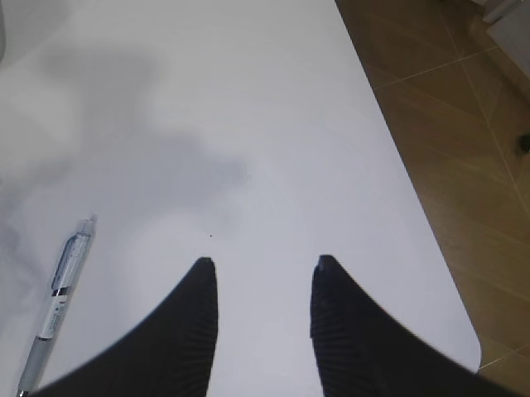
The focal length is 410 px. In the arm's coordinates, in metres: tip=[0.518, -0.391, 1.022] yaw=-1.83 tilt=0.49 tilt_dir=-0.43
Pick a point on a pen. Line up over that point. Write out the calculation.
Pen: at (78, 244)
Going straight down, the gripper lands at: (233, 227)
Offset right in the image ≈ -0.125 m
Offset up in the image ≈ -0.012 m
Image right, in the arm's axes = (cos(yaw), sin(yaw)) = (cos(-1.83), sin(-1.83)) = (-0.256, -0.967)
Image up, in the arm's axes = (-sin(yaw), cos(yaw)) = (0.967, -0.256)
Move = offset right * image right + offset up * image up = -0.125 * (-0.256, -0.967) + (-0.012) * (0.967, -0.256) = (0.020, 0.124) m
New position = tip + move = (0.518, -0.391) + (0.020, 0.124) = (0.538, -0.267) m
Distance to move = sqrt(0.020^2 + 0.124^2) = 0.126 m
Lined up before the move (within 0.02 m)? 0.126 >= 0.02, so no
